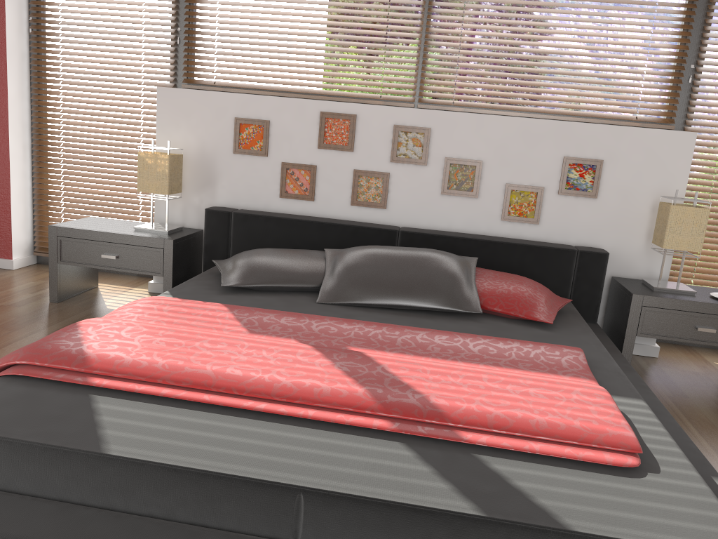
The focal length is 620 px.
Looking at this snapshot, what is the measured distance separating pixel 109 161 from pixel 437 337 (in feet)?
8.77

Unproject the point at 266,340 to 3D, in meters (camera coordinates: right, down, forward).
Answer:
(-0.30, 0.23, 2.03)

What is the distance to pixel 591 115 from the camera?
346cm

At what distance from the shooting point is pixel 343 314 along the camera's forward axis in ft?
8.42

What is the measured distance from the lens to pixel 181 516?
4.41 feet

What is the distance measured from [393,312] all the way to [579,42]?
192 centimetres

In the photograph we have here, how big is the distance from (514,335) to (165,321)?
134 cm

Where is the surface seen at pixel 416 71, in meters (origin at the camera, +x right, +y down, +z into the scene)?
(0.33, -1.15, 3.60)

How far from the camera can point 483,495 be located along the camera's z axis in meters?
1.33

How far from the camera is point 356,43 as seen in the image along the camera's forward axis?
3584 millimetres

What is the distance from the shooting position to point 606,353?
2.37 m

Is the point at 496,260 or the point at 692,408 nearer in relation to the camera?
the point at 692,408

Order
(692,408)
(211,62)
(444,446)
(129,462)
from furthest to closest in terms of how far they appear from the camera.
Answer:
(211,62), (692,408), (444,446), (129,462)

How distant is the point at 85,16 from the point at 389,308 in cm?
271

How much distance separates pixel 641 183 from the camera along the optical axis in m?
3.24

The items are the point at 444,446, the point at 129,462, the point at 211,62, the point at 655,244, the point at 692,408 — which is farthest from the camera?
the point at 211,62

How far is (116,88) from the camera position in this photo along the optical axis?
12.6 ft

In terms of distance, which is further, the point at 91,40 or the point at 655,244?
the point at 91,40

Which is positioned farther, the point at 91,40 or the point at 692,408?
the point at 91,40

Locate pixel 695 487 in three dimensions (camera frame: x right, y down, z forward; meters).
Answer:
(0.78, 0.50, 1.44)

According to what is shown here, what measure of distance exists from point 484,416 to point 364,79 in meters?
2.56

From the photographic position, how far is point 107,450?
137 centimetres

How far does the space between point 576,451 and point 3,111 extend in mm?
3793
